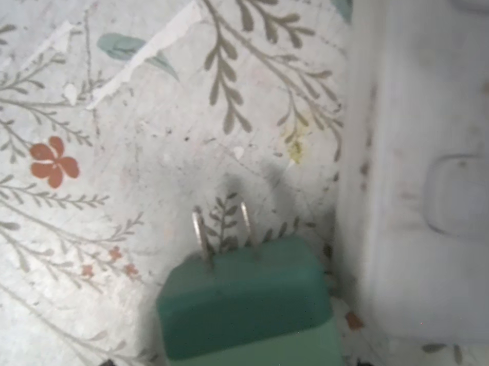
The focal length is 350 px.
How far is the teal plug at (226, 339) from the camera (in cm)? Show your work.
Actual size ≈ 3.9 cm
Edges: (166, 353), (332, 316)
Size in pixels = √((332 − 166)² + (353 − 316)²) = 170 px
Distance from the camera = focal length × actual size ÷ size in pixels = 350 × 3.9 ÷ 170 = 8.0 cm
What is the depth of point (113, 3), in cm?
9.8
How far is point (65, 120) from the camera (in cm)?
10.2
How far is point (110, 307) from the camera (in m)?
0.107
